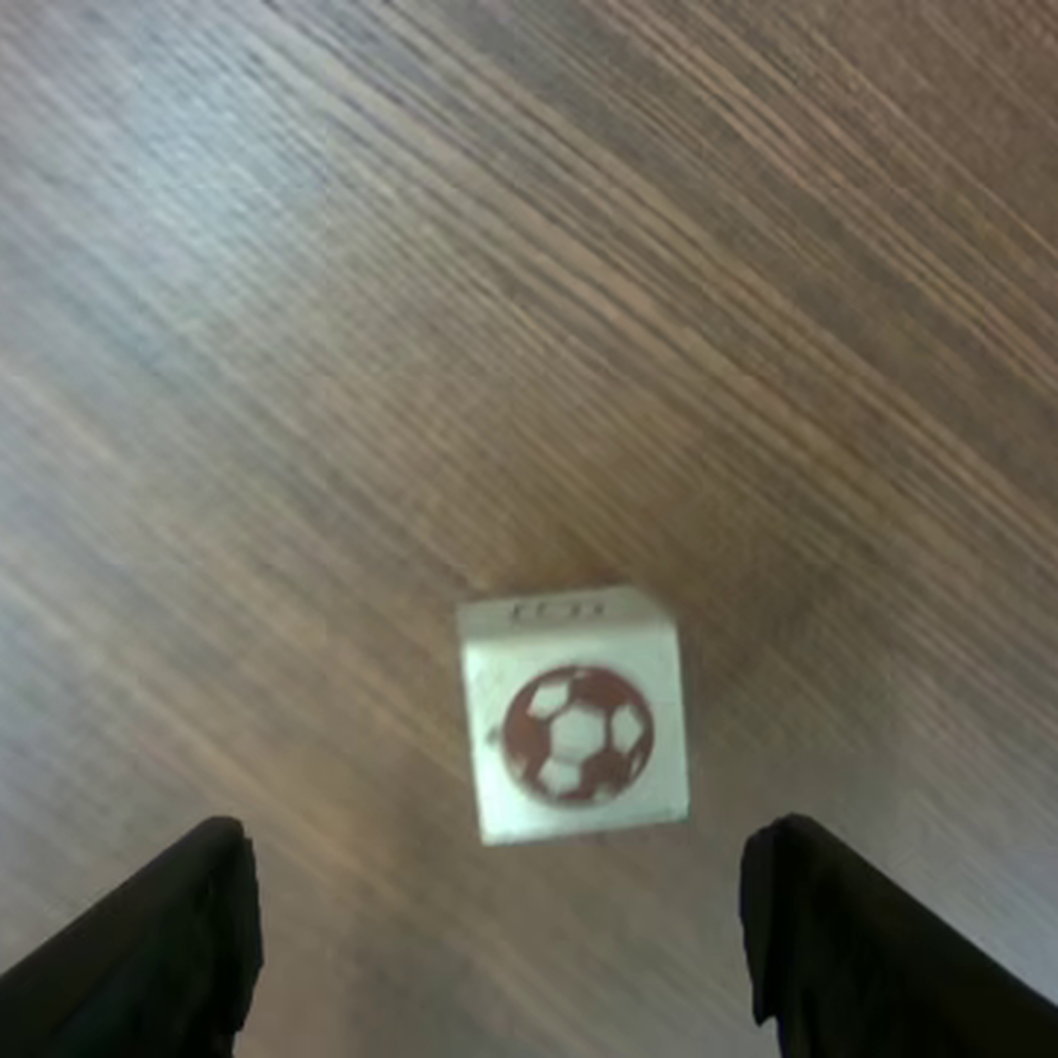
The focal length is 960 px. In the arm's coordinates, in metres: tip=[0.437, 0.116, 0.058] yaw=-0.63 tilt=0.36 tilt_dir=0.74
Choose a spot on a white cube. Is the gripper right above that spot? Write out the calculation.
White cube: at (568, 656)
Where the gripper would land: (489, 750)
Error right in the image ~ 0.010 m
Error up in the image ~ 0.013 m
Image right, in the arm's axes = (cos(yaw), sin(yaw)) = (cos(-0.63), sin(-0.63)) = (0.808, -0.589)
Image up, in the arm's axes = (-sin(yaw), cos(yaw)) = (0.589, 0.808)
Move = error right * image right + error up * image up = 0.010 * (0.808, -0.589) + 0.013 * (0.589, 0.808) = (0.016, 0.005) m
Goal = tip + move = (0.437, 0.116) + (0.016, 0.005) = (0.453, 0.121) m
Length of the move = sqrt(0.016**2 + 0.005**2) = 0.017 m
Lined up (within 0.02 m)? 0.017 < 0.02, so yes
